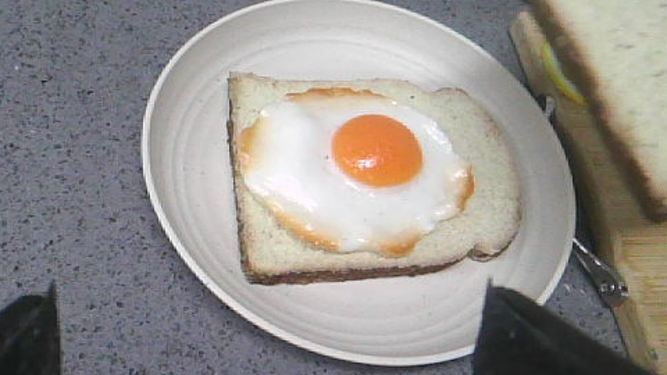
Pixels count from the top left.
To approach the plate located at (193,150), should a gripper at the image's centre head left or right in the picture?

Left.

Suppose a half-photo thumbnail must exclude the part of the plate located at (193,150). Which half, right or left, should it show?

Right.

